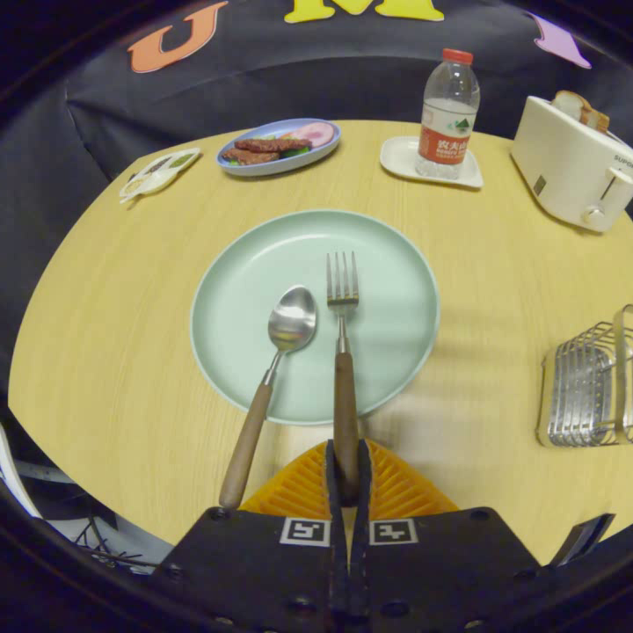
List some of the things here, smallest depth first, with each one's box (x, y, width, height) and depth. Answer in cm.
- light green plate: [190, 210, 249, 215], 21.6 cm
- white square plate: [380, 136, 104, 53], 34.5 cm
- blue oval plate: [215, 118, 126, 59], 39.2 cm

